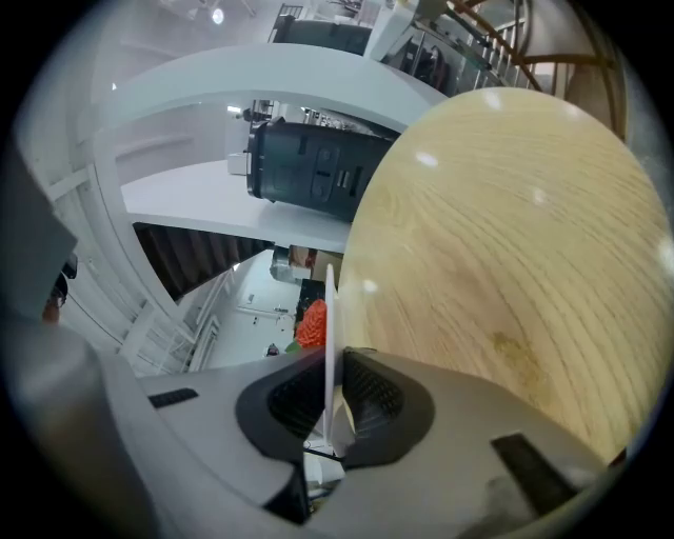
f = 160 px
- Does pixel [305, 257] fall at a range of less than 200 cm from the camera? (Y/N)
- Y
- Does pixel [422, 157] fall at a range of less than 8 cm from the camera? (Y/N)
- N
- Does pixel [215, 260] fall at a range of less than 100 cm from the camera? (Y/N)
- N
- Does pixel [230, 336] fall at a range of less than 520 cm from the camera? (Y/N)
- Y
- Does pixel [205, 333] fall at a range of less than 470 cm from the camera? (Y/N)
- Y
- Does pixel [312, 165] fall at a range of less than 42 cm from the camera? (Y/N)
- N
